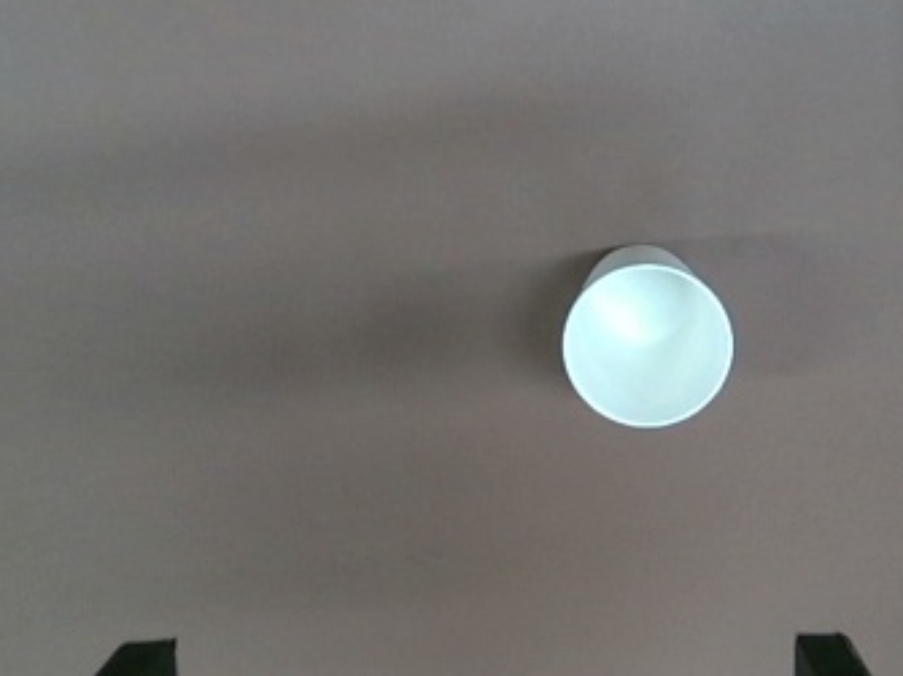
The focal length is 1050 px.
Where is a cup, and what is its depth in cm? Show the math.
Position in the image: (648, 343)
Opposite edges: (584, 401), (703, 283)
Size in the image = sqrt((703 - 584)**2 + (401 - 283)**2) = 168 px
Actual size ~ 8.4 cm
Distance from the camera = focal length * actual size / size in the image = 1050 * 8.4 / 168 = 52.5 cm
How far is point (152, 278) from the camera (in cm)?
55.1
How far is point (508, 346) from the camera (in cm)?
55.6
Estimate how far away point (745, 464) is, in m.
0.568
